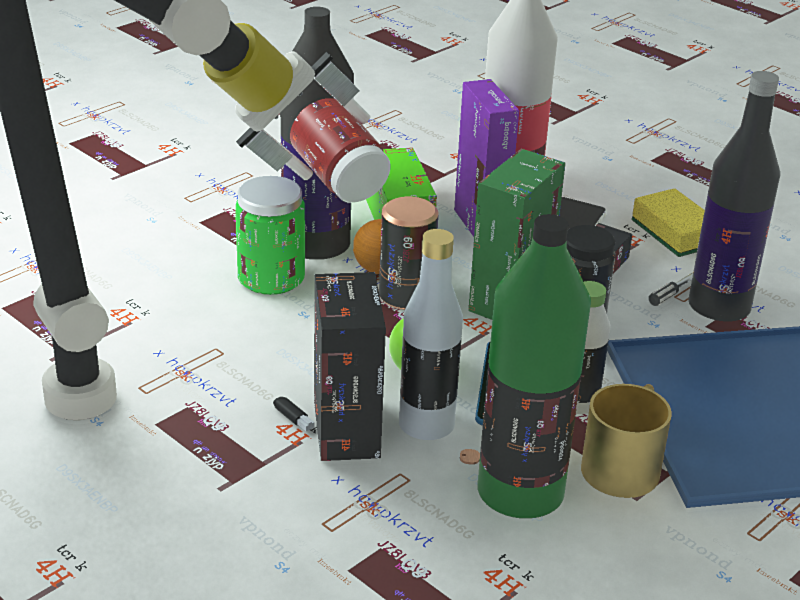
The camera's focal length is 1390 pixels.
Input: how long is the jar at <340, 150>
Output: about 0.12 metres
Input: Which object has the greater depth, the jar at <340, 150> or the bottle at <533, 377>?
Output: the jar
Input: In this image, is the bottle at <533, 377> narrower than 0.2 metres?
Output: yep
Input: Looking at the picture, what's the actual width of the jar at <340, 150>?
Output: about 0.07 metres
